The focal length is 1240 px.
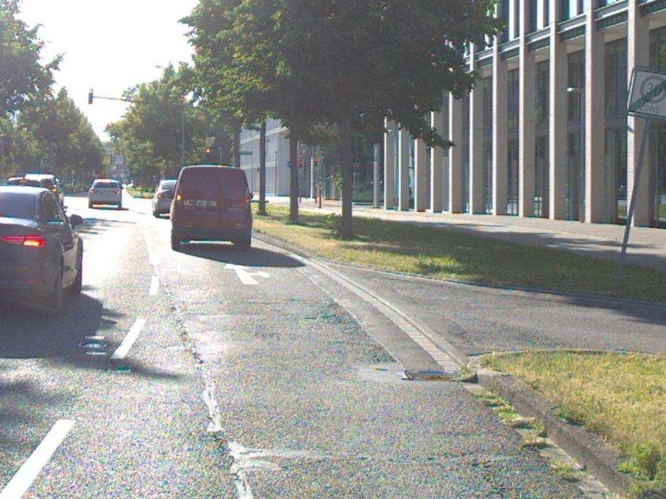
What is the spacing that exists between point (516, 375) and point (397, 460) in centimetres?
277

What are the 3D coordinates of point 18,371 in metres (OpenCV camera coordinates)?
(-2.54, 0.94, 9.98)

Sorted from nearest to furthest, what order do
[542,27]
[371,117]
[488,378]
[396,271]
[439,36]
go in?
[488,378]
[396,271]
[439,36]
[371,117]
[542,27]

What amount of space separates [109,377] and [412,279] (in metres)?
10.4

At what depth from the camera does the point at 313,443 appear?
7.59 m

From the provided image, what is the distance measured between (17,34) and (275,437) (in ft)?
154

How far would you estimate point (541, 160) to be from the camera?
56.1 meters

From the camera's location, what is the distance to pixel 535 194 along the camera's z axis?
52.0 metres

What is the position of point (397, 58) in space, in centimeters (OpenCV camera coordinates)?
(152, -429, 2921)

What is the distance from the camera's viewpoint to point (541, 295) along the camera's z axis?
17.6 m

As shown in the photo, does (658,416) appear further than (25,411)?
No

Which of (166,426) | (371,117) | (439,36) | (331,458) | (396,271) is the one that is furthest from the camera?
(371,117)

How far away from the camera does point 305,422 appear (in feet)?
26.9

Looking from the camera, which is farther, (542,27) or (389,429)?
(542,27)

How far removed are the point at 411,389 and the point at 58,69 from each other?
52.9 meters

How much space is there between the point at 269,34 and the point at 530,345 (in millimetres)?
22473

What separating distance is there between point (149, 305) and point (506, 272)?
279 inches

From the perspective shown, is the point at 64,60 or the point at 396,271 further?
the point at 64,60

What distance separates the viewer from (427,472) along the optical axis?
269 inches

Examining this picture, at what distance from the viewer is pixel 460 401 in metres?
9.10

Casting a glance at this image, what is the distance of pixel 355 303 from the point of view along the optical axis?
16133 millimetres

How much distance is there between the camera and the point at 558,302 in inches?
660

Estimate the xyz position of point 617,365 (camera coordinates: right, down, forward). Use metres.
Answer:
(2.31, 0.89, 10.31)
